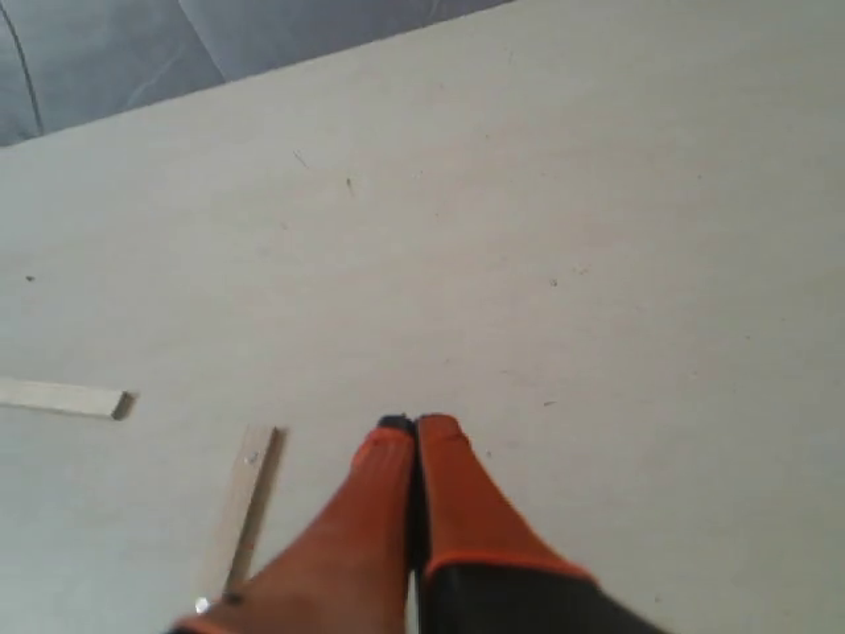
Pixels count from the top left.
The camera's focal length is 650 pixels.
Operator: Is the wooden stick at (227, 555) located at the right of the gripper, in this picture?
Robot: No
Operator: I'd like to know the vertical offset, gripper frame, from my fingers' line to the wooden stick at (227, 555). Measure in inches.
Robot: Down by 7.0 inches
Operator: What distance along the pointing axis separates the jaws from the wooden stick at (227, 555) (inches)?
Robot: Around 6.8 inches
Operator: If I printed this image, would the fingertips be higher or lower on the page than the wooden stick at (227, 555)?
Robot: Higher
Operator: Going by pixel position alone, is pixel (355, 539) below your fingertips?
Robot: Yes
